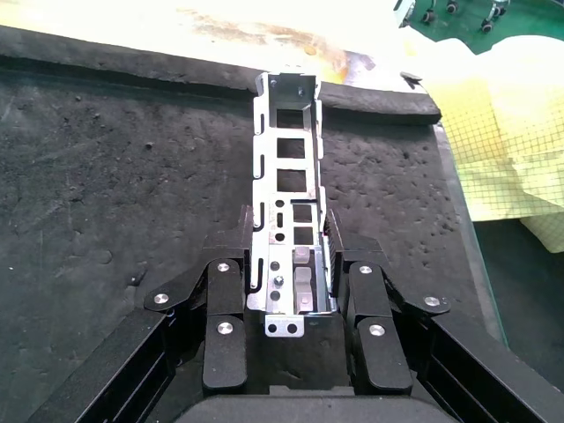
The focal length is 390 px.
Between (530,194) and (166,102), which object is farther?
(530,194)

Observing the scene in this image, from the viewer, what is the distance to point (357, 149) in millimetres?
231

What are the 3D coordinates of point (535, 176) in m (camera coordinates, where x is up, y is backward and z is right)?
(0.028, -0.314, 0.204)

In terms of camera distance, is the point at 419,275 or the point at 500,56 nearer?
the point at 419,275

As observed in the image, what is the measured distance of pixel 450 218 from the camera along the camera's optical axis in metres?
0.225

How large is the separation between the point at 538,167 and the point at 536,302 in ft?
0.366

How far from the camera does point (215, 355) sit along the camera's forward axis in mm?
83

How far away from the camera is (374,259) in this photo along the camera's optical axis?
123 millimetres

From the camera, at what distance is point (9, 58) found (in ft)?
0.622

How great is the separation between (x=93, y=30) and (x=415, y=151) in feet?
0.672

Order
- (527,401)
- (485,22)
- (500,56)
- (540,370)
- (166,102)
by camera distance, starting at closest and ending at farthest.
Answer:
(527,401) → (166,102) → (540,370) → (500,56) → (485,22)

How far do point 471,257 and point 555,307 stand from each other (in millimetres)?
172

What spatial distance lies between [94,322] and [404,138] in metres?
0.201

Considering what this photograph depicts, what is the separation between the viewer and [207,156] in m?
0.199

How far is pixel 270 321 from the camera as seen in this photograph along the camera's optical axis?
0.133 m

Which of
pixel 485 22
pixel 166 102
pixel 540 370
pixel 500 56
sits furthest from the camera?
pixel 485 22

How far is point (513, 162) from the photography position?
0.321 m

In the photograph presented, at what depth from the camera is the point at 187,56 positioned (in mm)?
218

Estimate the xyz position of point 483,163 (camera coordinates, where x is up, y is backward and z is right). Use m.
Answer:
(0.041, -0.331, 0.171)

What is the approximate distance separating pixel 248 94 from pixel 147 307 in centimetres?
15.6

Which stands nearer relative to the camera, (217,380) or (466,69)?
(217,380)

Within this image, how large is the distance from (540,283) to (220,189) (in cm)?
29.7

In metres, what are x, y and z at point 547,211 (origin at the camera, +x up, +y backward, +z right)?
(0.000, -0.313, 0.213)
